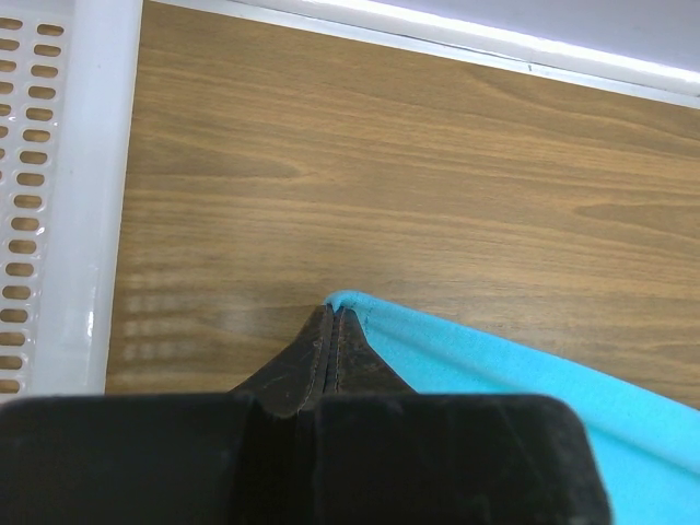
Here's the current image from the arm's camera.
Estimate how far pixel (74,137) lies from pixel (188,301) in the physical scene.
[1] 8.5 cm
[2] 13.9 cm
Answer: [1] 8.5 cm
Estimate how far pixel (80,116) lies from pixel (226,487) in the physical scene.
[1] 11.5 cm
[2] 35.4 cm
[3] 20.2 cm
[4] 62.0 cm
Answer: [3] 20.2 cm
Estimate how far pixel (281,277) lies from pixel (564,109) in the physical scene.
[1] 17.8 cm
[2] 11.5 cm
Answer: [1] 17.8 cm
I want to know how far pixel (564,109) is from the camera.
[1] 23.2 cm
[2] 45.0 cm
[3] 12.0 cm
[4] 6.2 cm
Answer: [1] 23.2 cm
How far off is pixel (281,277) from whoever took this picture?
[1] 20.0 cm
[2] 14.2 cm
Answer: [1] 20.0 cm
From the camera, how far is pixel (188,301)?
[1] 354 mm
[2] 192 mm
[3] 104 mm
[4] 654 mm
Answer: [2] 192 mm
